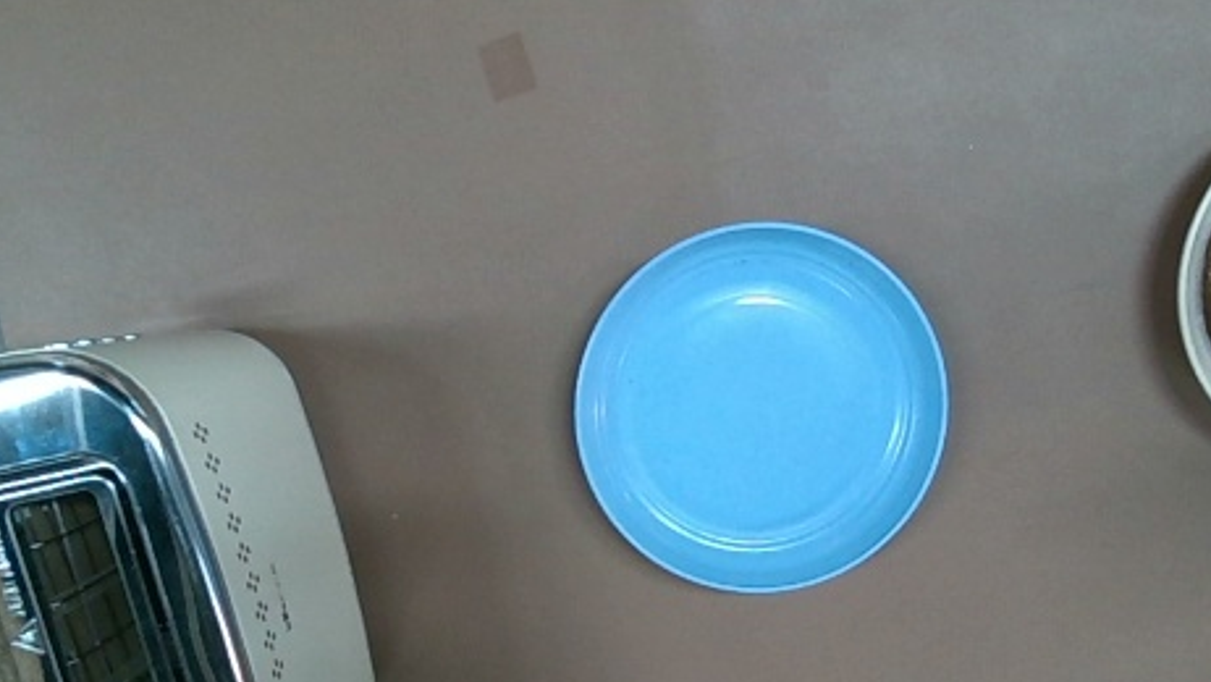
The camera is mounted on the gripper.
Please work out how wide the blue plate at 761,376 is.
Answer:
It measures about 20.0 centimetres.
